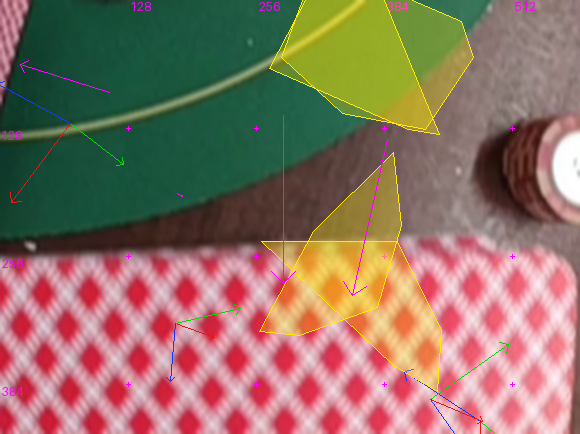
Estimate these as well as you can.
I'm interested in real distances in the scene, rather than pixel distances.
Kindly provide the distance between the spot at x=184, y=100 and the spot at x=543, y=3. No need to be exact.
149 millimeters.
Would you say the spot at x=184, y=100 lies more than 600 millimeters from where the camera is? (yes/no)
No.
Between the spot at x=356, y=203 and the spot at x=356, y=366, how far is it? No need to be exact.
211 millimeters.
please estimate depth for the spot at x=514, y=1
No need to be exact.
278 millimeters.
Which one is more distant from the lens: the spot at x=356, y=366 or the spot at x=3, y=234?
The spot at x=3, y=234.
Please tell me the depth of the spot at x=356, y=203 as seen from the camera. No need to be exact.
268 millimeters.
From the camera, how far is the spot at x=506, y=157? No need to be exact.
274 millimeters.
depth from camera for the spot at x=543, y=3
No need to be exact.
280 millimeters.
